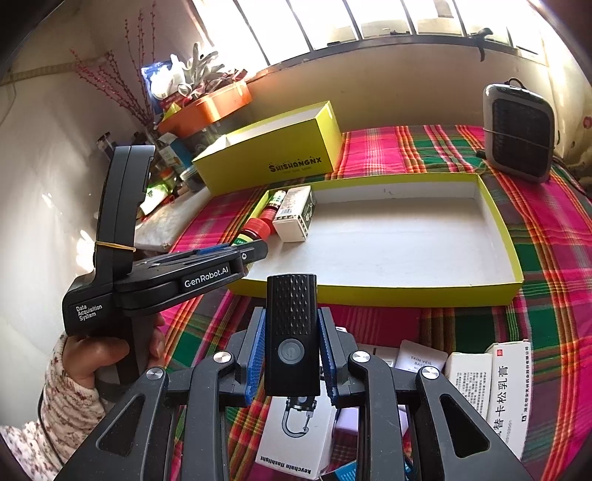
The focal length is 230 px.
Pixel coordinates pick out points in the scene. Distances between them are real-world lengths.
How far is it from the point at [406, 354] over to the point at [387, 147]?
35.8cm
How far is it from the point at [408, 108] over to the point at [205, 332]?
63.4cm
How far is it from the point at [425, 370] over to the point at [194, 72]?
73.9cm
Which is nearer to the camera, would you say: the point at [406, 354] or the point at [205, 332]?
The point at [406, 354]
Guess how far the point at [425, 370] is from the lens.
6.6cm
Camera distance of the point at [194, 72]?
43.8cm
